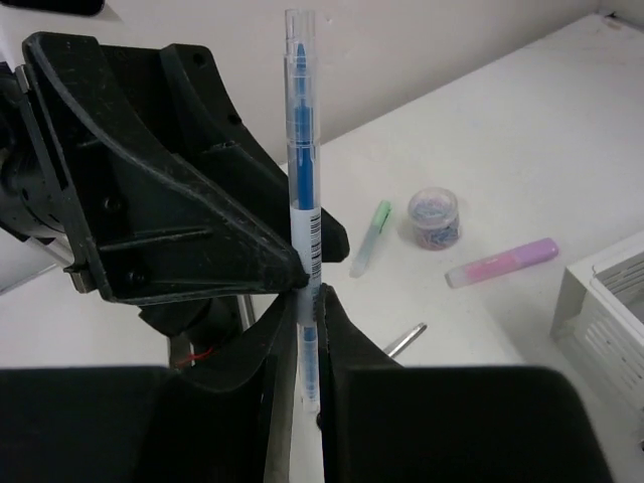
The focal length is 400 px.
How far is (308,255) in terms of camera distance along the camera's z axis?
0.434 ft

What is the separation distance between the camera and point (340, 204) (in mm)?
599

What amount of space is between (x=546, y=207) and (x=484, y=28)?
0.380m

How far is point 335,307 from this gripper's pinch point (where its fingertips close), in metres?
0.031

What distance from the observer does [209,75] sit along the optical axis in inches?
7.16

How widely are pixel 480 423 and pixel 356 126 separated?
29.41 inches

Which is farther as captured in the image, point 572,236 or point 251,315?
point 251,315

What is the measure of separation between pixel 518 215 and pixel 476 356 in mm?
189

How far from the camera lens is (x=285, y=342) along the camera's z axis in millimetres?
95

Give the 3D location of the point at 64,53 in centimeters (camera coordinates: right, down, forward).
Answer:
(-8.8, -6.5, 13.4)

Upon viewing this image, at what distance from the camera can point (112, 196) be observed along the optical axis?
0.496 feet

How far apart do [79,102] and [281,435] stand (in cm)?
12.5

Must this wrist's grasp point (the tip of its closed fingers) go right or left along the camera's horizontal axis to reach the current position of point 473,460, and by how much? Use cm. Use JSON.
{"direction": "right", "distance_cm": 1.6}

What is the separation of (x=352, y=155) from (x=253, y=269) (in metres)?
0.552

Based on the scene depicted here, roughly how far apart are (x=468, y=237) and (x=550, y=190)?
0.119 meters

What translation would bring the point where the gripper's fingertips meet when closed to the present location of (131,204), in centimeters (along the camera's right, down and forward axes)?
(-6.9, -3.4, 0.4)

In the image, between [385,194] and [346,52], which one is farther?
[346,52]

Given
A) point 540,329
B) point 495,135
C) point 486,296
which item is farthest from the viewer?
point 495,135

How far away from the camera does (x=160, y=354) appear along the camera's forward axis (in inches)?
21.44

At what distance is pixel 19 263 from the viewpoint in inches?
30.00

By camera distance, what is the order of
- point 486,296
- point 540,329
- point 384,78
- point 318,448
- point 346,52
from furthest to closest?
point 384,78, point 346,52, point 486,296, point 540,329, point 318,448

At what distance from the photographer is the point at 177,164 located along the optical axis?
0.138 metres

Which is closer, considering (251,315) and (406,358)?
(406,358)

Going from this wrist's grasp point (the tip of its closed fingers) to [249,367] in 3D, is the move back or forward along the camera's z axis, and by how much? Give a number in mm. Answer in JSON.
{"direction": "back", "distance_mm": 73}

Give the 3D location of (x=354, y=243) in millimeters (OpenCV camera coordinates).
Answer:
(42, -2, 546)

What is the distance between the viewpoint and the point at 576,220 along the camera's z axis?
453mm

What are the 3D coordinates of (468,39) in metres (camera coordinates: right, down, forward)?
(0.249, -0.353, 0.679)
